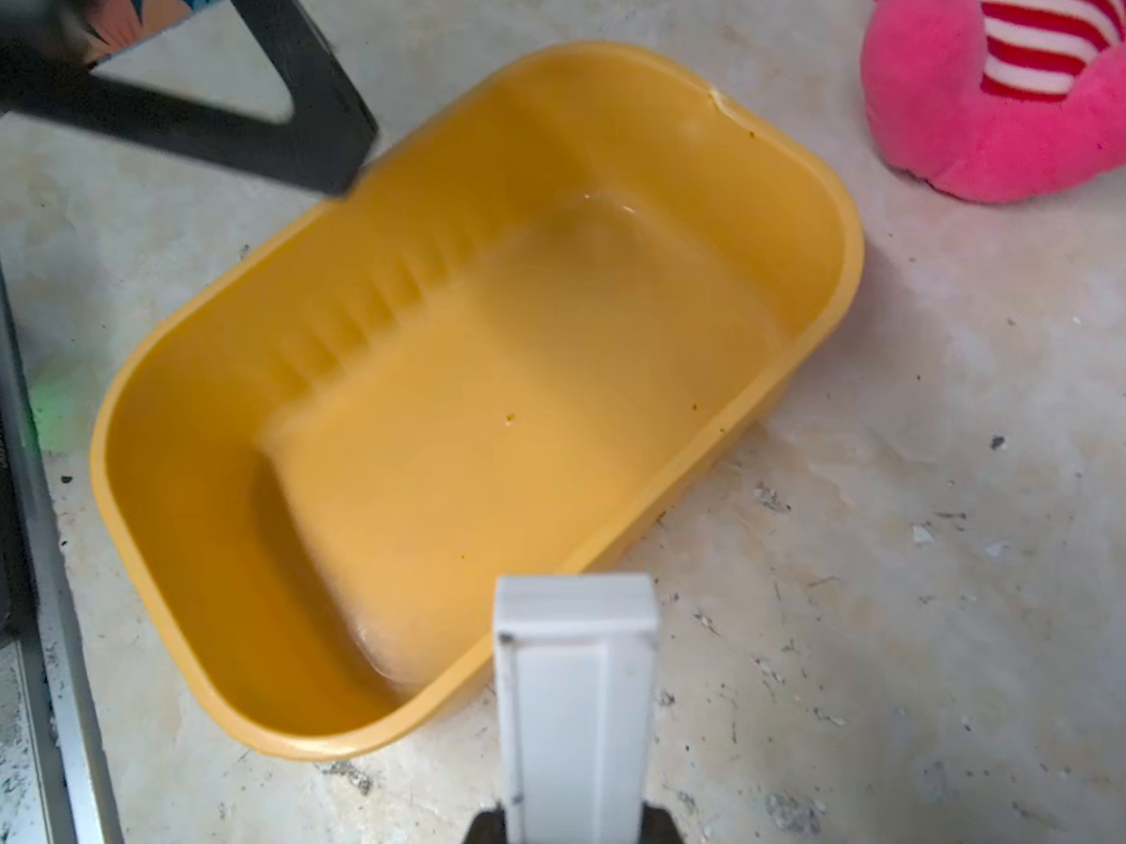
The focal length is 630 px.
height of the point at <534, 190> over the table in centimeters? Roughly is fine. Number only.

3

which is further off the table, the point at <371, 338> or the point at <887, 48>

point at <887, 48>

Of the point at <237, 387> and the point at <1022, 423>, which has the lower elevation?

point at <1022, 423>

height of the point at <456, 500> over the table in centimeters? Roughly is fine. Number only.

0

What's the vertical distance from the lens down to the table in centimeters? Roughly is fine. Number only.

23

